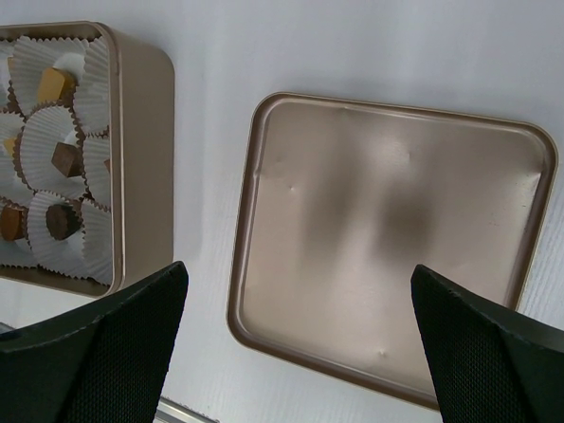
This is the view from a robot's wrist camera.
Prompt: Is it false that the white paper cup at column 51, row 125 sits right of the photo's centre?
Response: Yes

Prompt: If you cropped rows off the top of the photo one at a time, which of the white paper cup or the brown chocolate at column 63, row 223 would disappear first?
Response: The white paper cup

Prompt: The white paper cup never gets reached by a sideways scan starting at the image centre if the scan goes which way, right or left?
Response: Right

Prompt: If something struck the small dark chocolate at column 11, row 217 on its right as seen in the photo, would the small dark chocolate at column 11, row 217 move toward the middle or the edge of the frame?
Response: The edge

